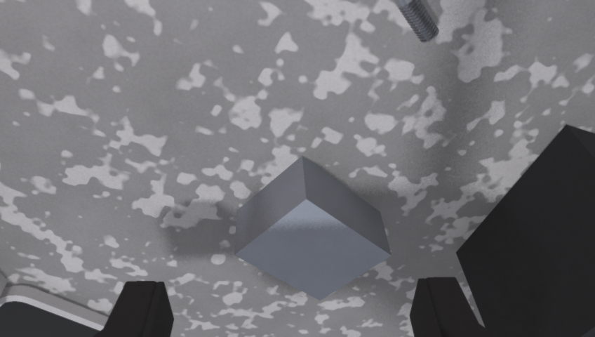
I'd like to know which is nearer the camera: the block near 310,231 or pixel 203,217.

The block near 310,231

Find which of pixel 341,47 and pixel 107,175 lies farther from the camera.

Pixel 107,175

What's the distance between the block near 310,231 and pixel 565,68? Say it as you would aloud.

Ninety-seven millimetres

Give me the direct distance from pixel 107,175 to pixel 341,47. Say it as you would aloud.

Ninety-four millimetres

